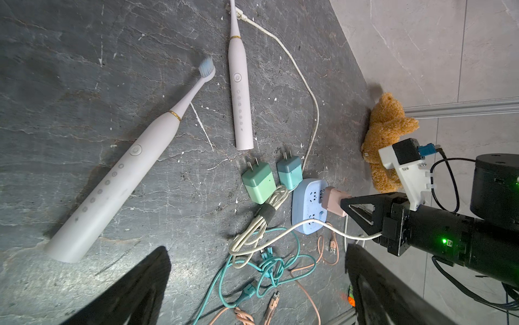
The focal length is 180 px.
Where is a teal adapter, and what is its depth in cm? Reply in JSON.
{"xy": [289, 171], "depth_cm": 30.6}
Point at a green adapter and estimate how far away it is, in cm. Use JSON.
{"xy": [258, 182], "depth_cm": 25.8}
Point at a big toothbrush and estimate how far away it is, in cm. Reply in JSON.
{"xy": [120, 179], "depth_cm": 15.3}
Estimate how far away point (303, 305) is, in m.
0.410
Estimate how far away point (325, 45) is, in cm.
42.1
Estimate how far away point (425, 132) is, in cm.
70.2
